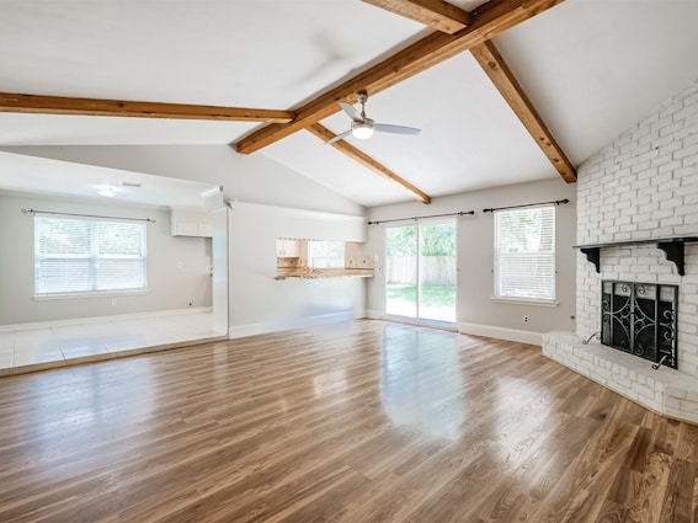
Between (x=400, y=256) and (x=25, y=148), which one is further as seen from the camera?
(x=400, y=256)

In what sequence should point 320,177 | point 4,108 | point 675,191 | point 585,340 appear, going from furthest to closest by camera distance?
point 320,177 → point 585,340 → point 675,191 → point 4,108

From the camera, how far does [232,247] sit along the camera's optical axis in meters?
5.90

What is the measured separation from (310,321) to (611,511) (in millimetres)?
5552

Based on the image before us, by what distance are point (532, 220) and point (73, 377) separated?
6.35m

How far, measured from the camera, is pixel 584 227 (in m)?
4.86

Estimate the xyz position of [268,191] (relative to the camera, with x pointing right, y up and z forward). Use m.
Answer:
(-1.40, 1.23, 6.40)

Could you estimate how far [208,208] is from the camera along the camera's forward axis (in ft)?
20.7

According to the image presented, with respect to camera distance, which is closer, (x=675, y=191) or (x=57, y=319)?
(x=675, y=191)

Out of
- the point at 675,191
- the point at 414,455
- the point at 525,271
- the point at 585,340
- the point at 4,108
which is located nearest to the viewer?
the point at 414,455

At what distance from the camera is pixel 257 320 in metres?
6.20

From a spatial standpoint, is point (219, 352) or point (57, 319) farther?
point (57, 319)

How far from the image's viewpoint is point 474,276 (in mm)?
6284

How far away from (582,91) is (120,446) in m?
4.86

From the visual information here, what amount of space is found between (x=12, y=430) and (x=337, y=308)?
5414 millimetres

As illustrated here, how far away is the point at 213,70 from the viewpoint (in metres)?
3.02

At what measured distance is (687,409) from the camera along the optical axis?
2.95 meters

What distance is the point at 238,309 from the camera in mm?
5957

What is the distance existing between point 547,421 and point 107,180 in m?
6.10

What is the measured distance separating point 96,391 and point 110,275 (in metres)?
4.52

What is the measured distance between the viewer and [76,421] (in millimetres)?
2868

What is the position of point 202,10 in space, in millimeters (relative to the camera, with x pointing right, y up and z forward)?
(-886, 1518, 2201)

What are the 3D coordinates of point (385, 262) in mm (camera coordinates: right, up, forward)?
(789, -26, 7865)
